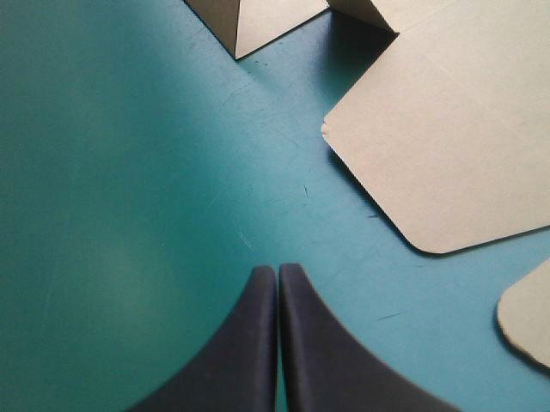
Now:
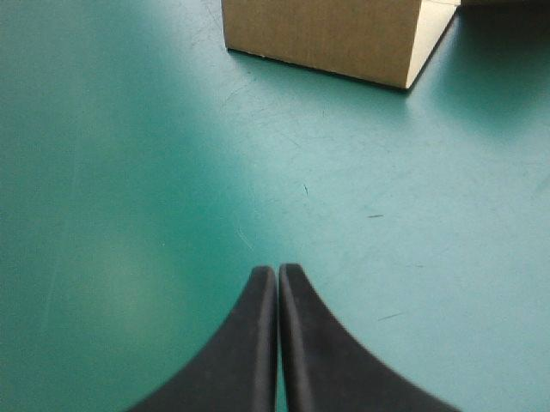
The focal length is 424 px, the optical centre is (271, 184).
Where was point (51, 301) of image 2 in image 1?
[51, 301]
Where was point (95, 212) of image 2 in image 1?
[95, 212]
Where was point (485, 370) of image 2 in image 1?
[485, 369]
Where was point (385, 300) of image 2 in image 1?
[385, 300]
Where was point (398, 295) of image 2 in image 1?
[398, 295]
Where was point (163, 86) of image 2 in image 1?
[163, 86]
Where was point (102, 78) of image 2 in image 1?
[101, 78]
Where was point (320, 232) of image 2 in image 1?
[320, 232]
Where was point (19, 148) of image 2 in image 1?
[18, 147]
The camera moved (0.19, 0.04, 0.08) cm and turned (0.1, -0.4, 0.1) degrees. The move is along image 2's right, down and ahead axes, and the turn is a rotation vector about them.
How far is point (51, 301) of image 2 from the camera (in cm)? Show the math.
Same point in image 1: (51, 301)
Lens distortion: small
Without the rotation = (51, 301) rotated by (-0.1, 0.4, -0.1) degrees = (55, 302)
Shift in x = 55 − 51 = 4 px, too small to triangulate
Depth ≈ 28.6 cm
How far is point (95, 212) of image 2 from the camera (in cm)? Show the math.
Same point in image 1: (95, 212)
Lens distortion: small
Without the rotation = (95, 212) rotated by (-0.1, 0.4, -0.1) degrees = (98, 213)
Shift in x = 98 − 95 = 3 px, too small to triangulate
Depth ≈ 32.2 cm
